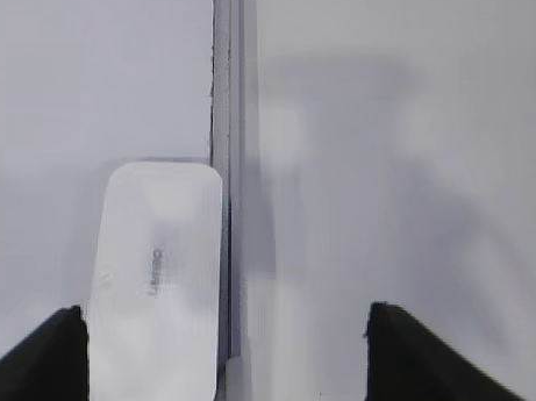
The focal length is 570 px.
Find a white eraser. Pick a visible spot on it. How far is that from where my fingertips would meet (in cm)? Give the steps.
Where the fingertips would meet: pixel (226, 341), depth ≈ 12.1 cm
White eraser: pixel (152, 307), depth ≈ 26.6 cm
Ahead = object depth - fingertip depth = 26.6 - 12.1 = 14.5 cm
Right of the fingertips ≈ -3.6 cm
Down from the fingertips ≈ 1.5 cm
Distance = sqrt(ahead^2 + right^2 + down^2) = sqrt(14.5^2 + (-3.6)^2 + 1.5^2) = 15.0 cm
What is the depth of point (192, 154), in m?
0.340
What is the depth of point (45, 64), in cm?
36.7
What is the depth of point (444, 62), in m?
0.384
